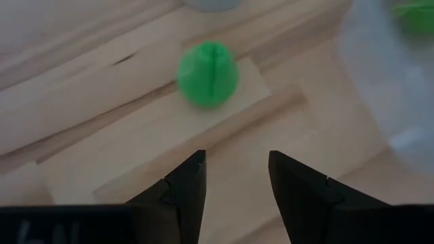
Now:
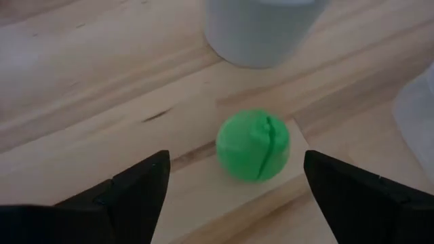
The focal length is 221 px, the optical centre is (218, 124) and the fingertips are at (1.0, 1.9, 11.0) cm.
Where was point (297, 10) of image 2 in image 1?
out of view
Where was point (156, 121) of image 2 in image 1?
[125, 64]
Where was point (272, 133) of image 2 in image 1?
[214, 53]
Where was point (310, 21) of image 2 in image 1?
out of view
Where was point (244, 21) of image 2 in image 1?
out of view
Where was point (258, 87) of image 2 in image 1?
[217, 28]
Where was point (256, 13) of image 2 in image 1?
out of view
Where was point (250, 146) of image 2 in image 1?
[198, 68]
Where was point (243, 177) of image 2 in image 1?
[199, 101]
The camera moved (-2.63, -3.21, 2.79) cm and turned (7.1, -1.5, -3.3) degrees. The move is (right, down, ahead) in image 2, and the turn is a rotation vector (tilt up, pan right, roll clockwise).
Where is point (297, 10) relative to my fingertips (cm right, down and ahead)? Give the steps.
Same point in image 1: out of view, so can't triangulate
Depth ≈ 13.2 cm
Right of the camera = (x - centre x) · depth / focal length = (297 - 218) · 13.2 / 221 = 4.7 cm
Down from the camera = (y - centre y) · depth / focal length = (10 - 124) · 13.2 / 221 = -6.8 cm
From the fingertips = (right, down, depth) - fingertips = (4.7, -6.8, 13.2) - (1.0, 1.9, 11.0) = (3.7, -8.7, 2.2) cm
Would the fingertips close on that exact spot? no
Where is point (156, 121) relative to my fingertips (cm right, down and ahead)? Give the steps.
Same point in image 1: (125, 64)
Lens distortion: small
Corrected for the turn = (125, 64) rotated by (-7.1, 1.5, 3.3) degrees = (137, 88)
Parallax in y = 88 - 121 = -33 px
Pixels from centre = 88 - 124 = -36 px
Depth = (focal length · move down - pixels from centre · move ahead) / parallax = (221 · (-3.21) - (-36) · 2.79) / (-33) = (-709.41 - (-100.44)) / (-33) = -608.97 / (-33) = 18.5 cm
Right of the camera = (x - centre x) · depth / focal length = (156 - 218) · 18.5 / 221 = -5.2 cm
Down from the camera = (y - centre y) · depth / focal length = (121 - 124) · 18.5 / 221 = -0.3 cm
From the fingertips = (right, down, depth) - fingertips = (-5.2, -0.3, 18.5) - (1.0, 1.9, 11.0) = (-6.2, -2.2, 7.5) cm
Would the fingertips close on that exact spot? no
